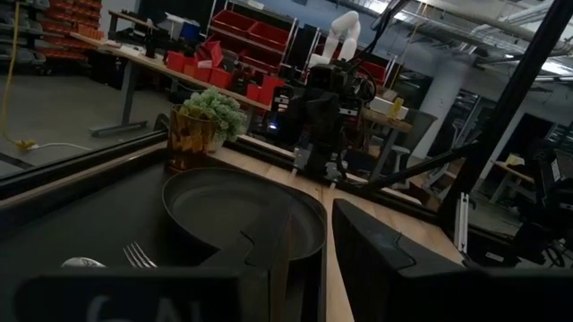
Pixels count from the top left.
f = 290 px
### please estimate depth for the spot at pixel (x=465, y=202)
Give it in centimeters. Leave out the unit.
72.1

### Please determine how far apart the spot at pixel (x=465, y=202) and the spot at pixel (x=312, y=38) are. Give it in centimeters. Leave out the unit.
406.6

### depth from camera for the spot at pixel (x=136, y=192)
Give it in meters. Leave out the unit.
0.439

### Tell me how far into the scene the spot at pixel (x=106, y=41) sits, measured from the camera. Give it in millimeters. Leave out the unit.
2720

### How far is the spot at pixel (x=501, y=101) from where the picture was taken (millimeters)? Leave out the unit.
668

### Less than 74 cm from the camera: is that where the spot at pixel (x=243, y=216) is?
yes

